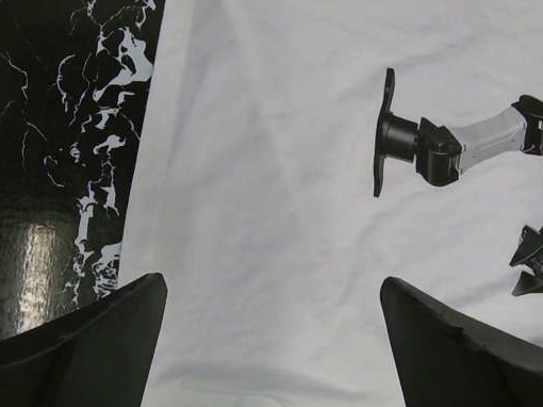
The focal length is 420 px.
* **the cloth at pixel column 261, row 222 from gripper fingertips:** 18.7 cm
